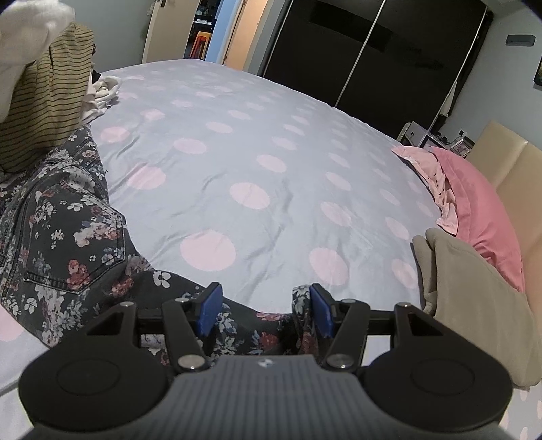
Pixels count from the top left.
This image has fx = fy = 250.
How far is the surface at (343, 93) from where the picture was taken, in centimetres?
About 194.7 centimetres
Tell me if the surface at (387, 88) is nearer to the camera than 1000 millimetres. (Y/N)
N
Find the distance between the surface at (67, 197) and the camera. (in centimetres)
About 20.4 centimetres
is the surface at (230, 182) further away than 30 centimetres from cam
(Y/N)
Y
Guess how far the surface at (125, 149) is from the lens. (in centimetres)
About 41.2 centimetres
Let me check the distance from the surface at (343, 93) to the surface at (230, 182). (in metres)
About 2.007 metres
